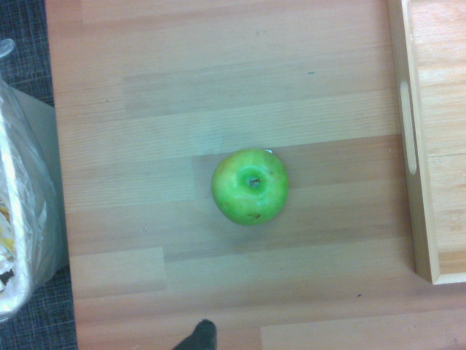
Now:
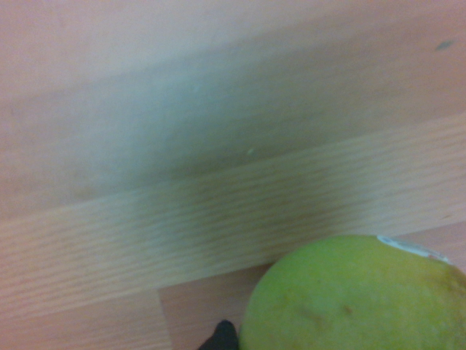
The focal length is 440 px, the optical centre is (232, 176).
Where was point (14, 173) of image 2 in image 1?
[146, 112]
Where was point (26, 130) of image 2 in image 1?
[153, 98]
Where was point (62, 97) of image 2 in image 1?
[165, 90]
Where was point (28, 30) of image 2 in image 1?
[160, 69]
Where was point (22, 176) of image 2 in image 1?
[148, 113]
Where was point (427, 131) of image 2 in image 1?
[279, 113]
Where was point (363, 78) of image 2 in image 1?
[259, 94]
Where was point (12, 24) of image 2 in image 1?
[155, 67]
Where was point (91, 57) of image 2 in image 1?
[176, 79]
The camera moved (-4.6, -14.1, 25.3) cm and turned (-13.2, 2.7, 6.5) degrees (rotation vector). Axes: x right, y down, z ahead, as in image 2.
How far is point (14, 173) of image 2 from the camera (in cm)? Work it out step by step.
In image 1: (146, 112)
Lens distortion: small
With the camera's turn undone = (146, 112) rotated by (13.2, -2.7, -6.5) degrees = (105, 14)
Disparity in y = 14 - 173 = -159 px
Pixels from centre = 14 - 176 = -162 px
Depth = (focal length * move down - pixels from centre * move ahead) / disparity = (440 * (-14.1) - (-162) * 25.3) / (-159) = (-6204 - (-4098.6)) / (-159) = -2105.4 / (-159) = 13.2 cm
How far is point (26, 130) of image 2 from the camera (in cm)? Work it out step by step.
In image 1: (153, 98)
Lens distortion: small
With the camera's turn undone = (153, 98) rotated by (13.2, -2.7, -6.5) degrees = (110, -2)
Disparity in y = -2 - 130 = -132 px
Pixels from centre = -2 - 176 = -178 px
Depth = (focal length * move down - pixels from centre * move ahead) / disparity = (440 * (-14.1) - (-178) * 25.3) / (-132) = (-6204 - (-4503.4)) / (-132) = -1700.6 / (-132) = 12.9 cm
